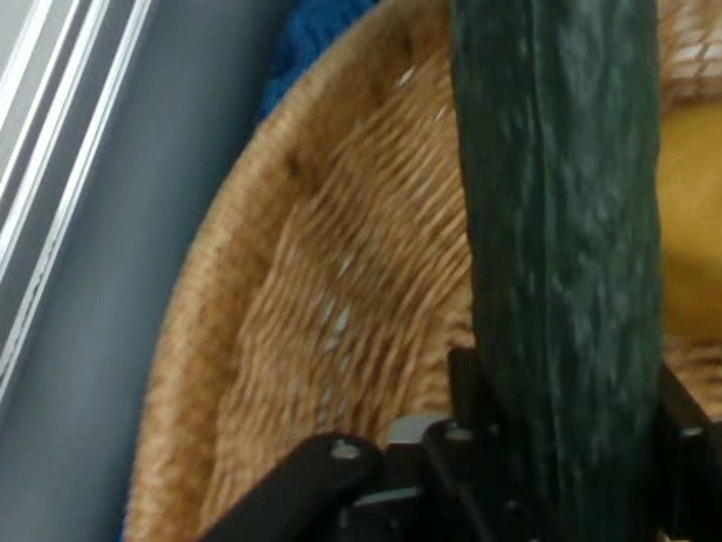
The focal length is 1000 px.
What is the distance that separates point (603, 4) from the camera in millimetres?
130

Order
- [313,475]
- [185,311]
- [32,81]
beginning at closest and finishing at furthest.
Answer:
[313,475]
[185,311]
[32,81]

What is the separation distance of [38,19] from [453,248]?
10.58 inches

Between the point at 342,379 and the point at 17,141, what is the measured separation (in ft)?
0.81

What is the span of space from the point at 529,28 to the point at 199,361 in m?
0.12

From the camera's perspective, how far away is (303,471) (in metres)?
0.13

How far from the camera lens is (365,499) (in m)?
0.13

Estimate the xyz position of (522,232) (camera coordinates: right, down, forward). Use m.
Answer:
(0.023, -0.005, 0.138)

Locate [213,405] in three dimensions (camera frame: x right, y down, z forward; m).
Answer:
(-0.034, 0.031, 0.233)

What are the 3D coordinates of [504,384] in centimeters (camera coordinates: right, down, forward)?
(2.1, 1.7, 14.6)

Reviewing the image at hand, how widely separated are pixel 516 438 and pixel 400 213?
0.12 meters

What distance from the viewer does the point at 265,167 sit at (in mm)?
236

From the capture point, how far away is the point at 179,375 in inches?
8.78

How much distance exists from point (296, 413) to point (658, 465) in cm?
11.8

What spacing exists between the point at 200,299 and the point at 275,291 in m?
0.02

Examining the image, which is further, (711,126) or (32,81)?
(32,81)

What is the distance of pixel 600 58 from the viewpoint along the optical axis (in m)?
0.13

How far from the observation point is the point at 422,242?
261mm

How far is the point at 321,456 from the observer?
13.5 centimetres

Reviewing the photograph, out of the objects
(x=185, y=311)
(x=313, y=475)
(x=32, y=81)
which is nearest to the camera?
(x=313, y=475)

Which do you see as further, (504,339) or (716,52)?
(716,52)

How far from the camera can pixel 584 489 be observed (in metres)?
0.14

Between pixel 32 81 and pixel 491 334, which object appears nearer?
pixel 491 334
